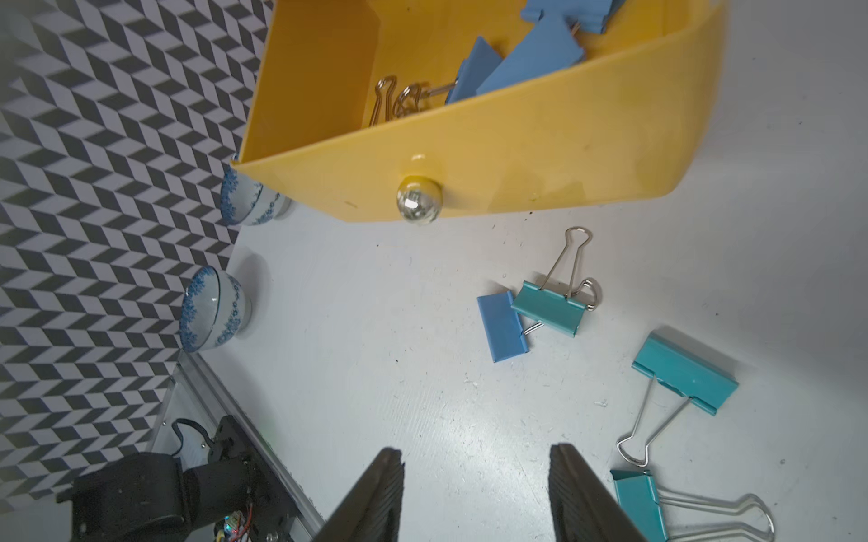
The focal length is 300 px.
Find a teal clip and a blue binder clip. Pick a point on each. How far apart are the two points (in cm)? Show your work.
Teal clip: pixel (556, 311), depth ≈ 22.0 cm
Blue binder clip: pixel (664, 362), depth ≈ 19.1 cm
Gap in the image plane ≈ 6.3 cm
Depth gap = 22.0 − 19.1 = 2.9 cm
Distance = √(gap in the image plane² + depth gap²) = √(6.3² + 2.9²) = 6.9 cm
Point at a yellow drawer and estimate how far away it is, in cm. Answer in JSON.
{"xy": [592, 134], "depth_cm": 9.5}
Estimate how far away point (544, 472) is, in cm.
22.2
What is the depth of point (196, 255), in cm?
52.4
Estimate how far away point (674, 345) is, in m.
0.20
